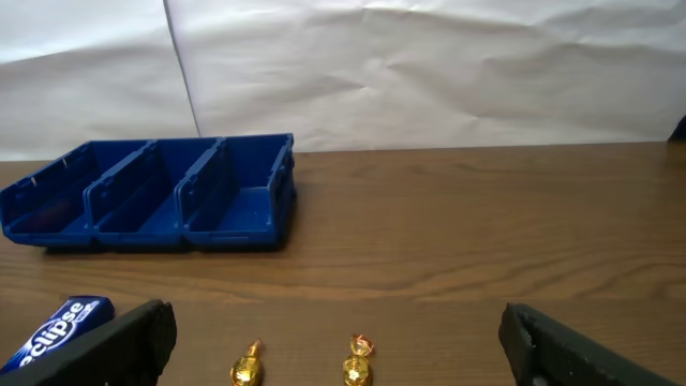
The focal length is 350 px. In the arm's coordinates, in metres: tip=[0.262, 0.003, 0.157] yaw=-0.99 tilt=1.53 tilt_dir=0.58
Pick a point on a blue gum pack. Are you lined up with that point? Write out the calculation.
Blue gum pack: at (54, 328)
Where the gripper would land if lowered straight down: below the image
Error right in the image ≈ -0.237 m
Error up in the image ≈ 0.109 m
Image right, in the arm's axes = (cos(yaw), sin(yaw)) = (cos(-0.99), sin(-0.99)) = (0.549, -0.836)
Image up, in the arm's axes = (-sin(yaw), cos(yaw)) = (0.836, 0.549)
Move = error right × image right + error up × image up = -0.237 × (0.549, -0.836) + 0.109 × (0.836, 0.549) = (-0.039, 0.258) m
Target = tip + move = (0.262, 0.003) + (-0.039, 0.258) = (0.223, 0.261) m
Distance to move = √((-0.039)² + 0.258²) = 0.261 m
Lined up (within 0.02 m)? 0.261 ≥ 0.02, so no
